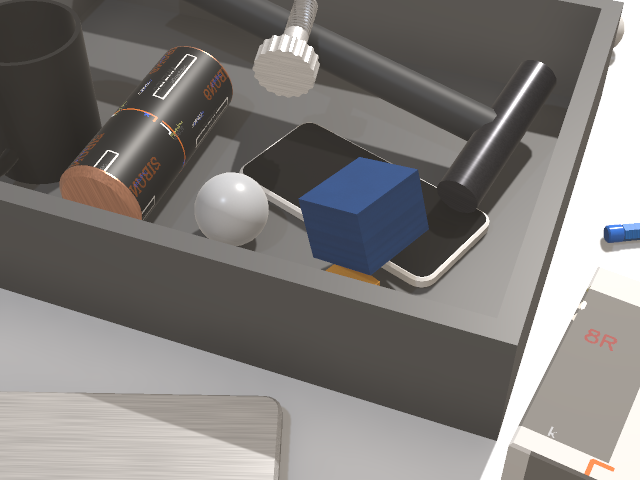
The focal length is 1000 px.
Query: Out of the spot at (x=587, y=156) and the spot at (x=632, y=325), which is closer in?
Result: spot at (x=632, y=325)
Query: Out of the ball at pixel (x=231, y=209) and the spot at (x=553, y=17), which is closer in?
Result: ball at pixel (x=231, y=209)
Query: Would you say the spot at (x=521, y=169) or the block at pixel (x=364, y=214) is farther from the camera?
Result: spot at (x=521, y=169)
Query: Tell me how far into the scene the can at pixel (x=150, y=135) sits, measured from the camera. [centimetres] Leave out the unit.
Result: 58.3
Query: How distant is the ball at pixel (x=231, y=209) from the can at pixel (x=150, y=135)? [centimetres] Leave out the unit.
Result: 7.1
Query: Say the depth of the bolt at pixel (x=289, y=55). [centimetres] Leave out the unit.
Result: 58.4
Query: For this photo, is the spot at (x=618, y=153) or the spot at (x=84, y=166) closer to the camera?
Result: spot at (x=84, y=166)
